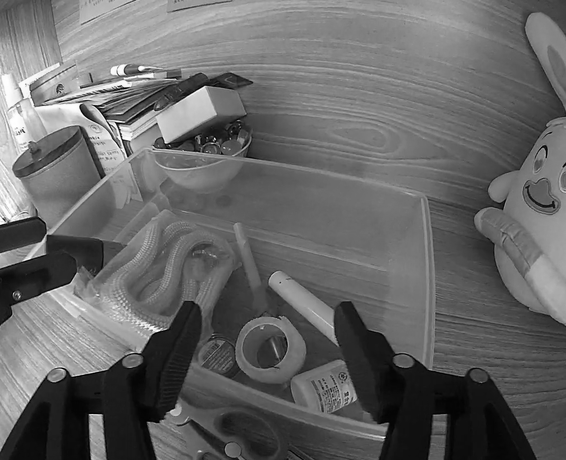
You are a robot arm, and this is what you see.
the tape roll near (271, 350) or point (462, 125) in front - the tape roll near (271, 350)
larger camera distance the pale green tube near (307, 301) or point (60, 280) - the pale green tube near (307, 301)
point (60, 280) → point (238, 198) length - 172 mm
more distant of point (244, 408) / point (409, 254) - point (409, 254)
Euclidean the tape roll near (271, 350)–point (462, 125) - 280 mm
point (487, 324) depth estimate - 178 mm
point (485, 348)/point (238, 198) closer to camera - point (485, 348)
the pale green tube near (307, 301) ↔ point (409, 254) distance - 79 mm
